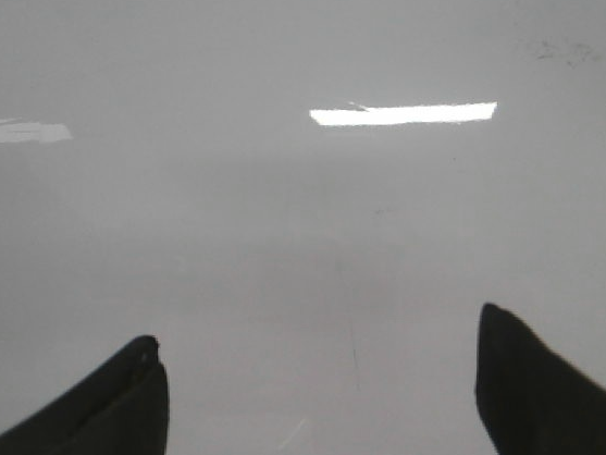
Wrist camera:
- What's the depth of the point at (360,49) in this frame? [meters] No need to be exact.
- 0.32 meters.
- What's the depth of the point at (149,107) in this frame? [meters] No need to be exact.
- 0.34 meters.
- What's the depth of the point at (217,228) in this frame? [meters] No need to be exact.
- 0.35 meters.
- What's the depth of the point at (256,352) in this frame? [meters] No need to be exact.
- 0.36 meters.
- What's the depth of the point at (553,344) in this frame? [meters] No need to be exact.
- 0.33 meters.
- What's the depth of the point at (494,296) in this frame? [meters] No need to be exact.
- 0.33 meters.
